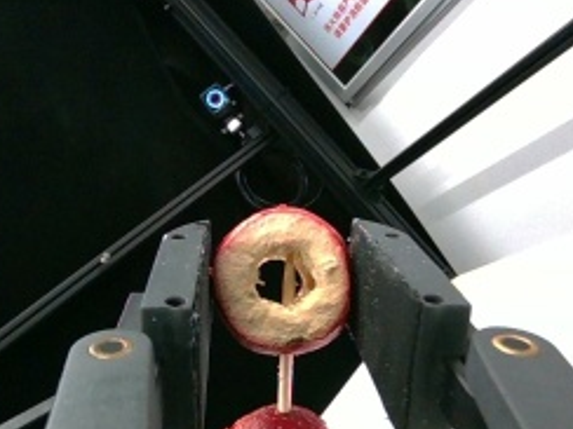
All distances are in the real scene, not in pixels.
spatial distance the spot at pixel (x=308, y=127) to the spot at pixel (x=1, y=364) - 1.1 meters.
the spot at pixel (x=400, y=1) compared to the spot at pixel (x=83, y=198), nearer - The spot at pixel (x=83, y=198).
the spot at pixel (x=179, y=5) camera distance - 1.6 meters.
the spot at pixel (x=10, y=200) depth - 1.2 meters.
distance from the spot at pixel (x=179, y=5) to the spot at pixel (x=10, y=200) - 0.8 meters.
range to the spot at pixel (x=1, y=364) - 1.1 meters.
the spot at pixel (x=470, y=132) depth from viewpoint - 1.7 meters.
